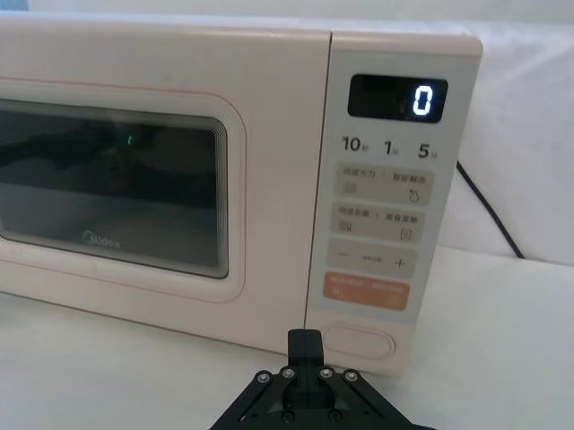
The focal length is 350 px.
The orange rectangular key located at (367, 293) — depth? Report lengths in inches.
In this image, the depth of the orange rectangular key located at (367, 293) is roughly 9.9 inches.
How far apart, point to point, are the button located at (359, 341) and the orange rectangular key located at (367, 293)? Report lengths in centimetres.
The button located at (359, 341) and the orange rectangular key located at (367, 293) sit about 4.4 centimetres from each other.
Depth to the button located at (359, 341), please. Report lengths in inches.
Relative to the camera, the button located at (359, 341) sits at a depth of 10.6 inches.
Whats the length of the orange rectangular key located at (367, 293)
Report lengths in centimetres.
A ruler laid along the orange rectangular key located at (367, 293) would read about 5.9 centimetres.
